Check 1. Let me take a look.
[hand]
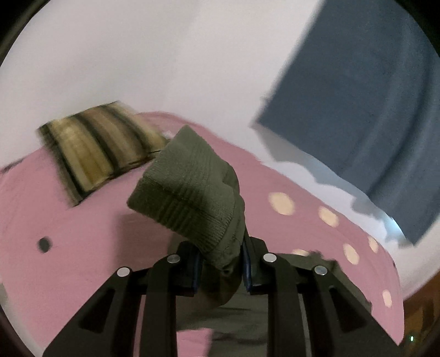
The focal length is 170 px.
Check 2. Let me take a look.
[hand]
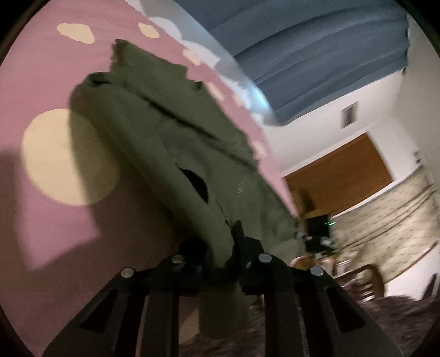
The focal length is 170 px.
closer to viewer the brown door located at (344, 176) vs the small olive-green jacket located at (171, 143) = The small olive-green jacket
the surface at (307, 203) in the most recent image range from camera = 215.1 cm
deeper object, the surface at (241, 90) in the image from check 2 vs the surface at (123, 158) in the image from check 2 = The surface at (241, 90) in the image from check 2
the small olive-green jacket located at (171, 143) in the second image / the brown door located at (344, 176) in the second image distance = 247.7 cm
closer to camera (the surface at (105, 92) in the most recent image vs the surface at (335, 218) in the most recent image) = The surface at (105, 92) in the most recent image
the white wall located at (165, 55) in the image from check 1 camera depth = 66.1 cm
